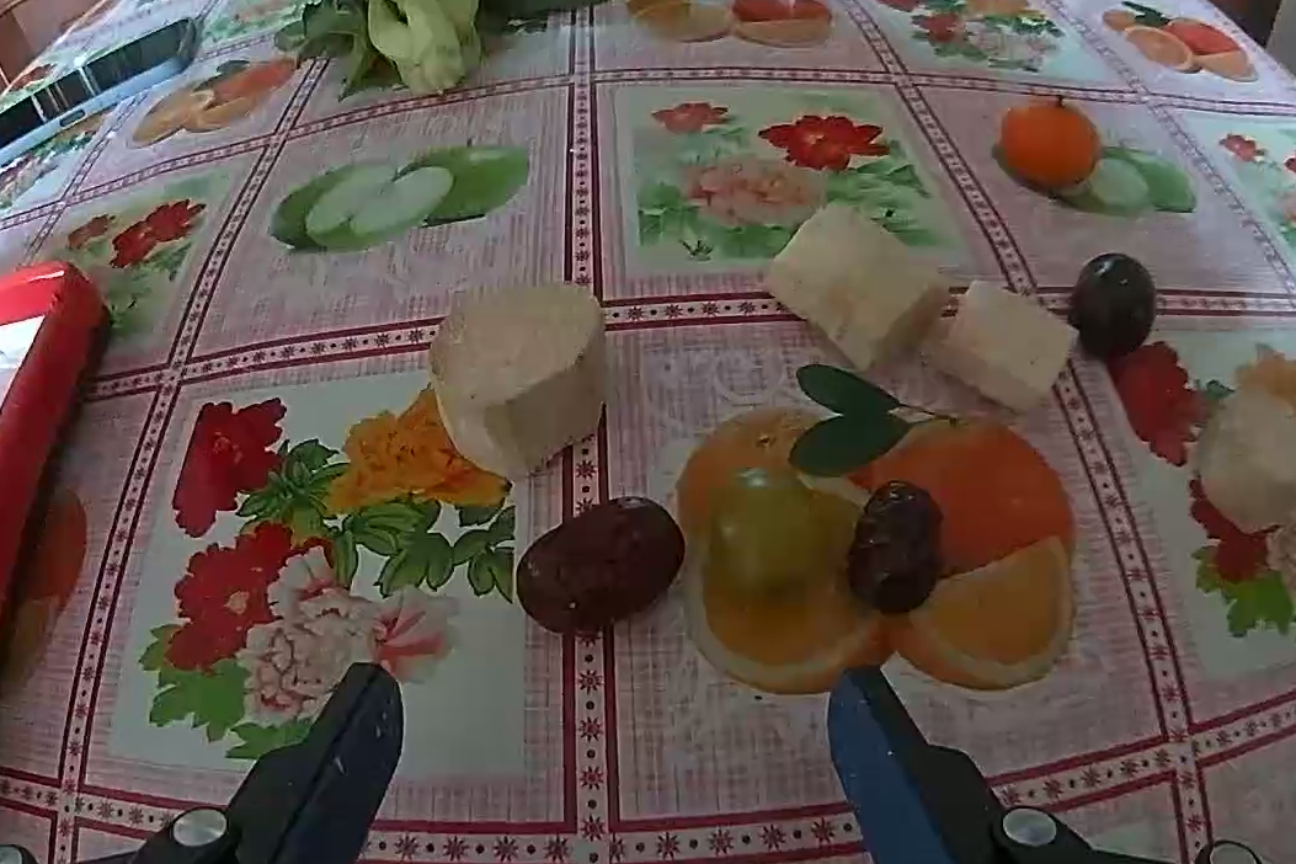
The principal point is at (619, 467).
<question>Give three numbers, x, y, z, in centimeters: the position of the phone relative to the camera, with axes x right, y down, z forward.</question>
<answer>[-26.5, -23.2, 31.8]</answer>
